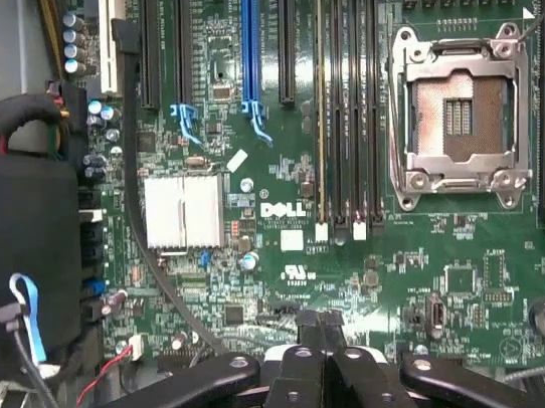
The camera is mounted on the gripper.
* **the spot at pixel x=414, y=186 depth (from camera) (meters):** 0.220
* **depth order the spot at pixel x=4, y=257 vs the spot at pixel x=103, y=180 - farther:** spot at pixel x=103, y=180
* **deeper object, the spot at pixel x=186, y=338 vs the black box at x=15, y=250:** spot at pixel x=186, y=338
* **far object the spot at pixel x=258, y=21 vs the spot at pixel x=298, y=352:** spot at pixel x=258, y=21
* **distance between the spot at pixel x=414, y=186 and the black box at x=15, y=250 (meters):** 0.201
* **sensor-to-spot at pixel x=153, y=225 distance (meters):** 0.236
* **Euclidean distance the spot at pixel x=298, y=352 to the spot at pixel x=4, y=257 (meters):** 0.137
